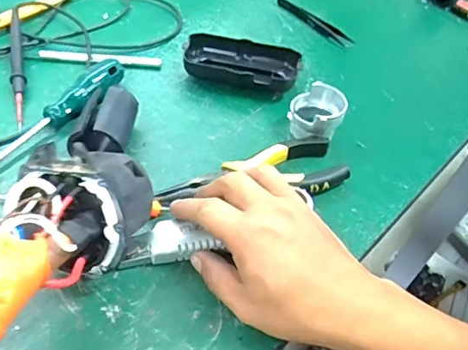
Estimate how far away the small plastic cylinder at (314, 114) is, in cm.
42.3
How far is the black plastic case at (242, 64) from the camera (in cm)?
47.3
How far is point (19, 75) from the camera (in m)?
0.450
